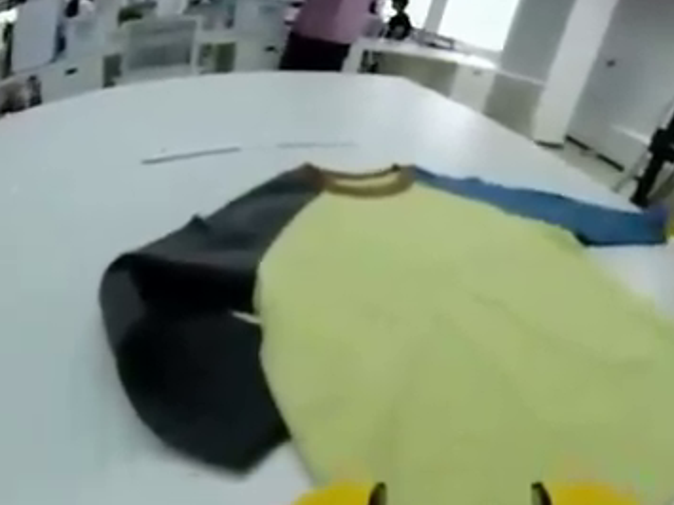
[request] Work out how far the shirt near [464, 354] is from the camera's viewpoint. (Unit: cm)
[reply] The depth is 23.9 cm.
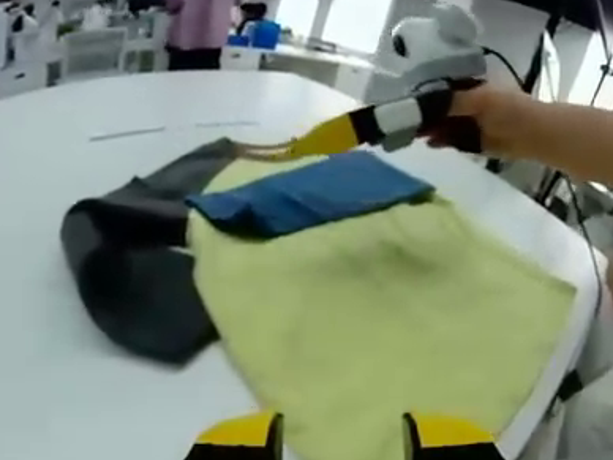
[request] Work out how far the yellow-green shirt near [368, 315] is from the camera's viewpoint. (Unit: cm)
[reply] The depth is 23.0 cm.
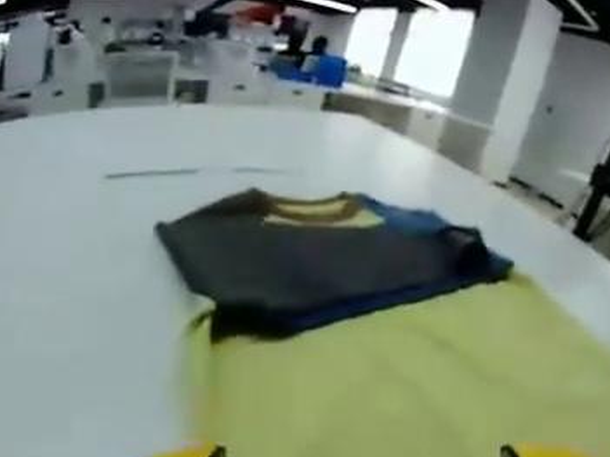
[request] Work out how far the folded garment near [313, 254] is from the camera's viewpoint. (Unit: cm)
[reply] The depth is 31.0 cm.
